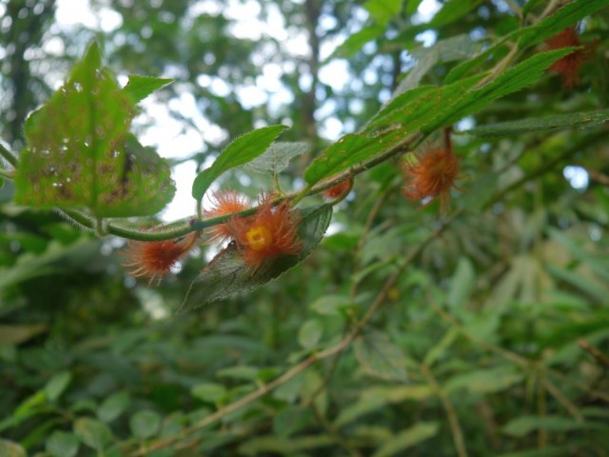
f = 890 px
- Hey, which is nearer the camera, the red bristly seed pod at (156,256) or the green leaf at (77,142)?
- the green leaf
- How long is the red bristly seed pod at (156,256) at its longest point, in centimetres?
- 3.1 cm
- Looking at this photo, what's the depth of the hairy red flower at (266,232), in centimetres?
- 33.1 cm
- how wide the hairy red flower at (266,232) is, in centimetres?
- 2.4 cm
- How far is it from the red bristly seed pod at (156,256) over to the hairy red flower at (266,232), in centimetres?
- 4.8 cm
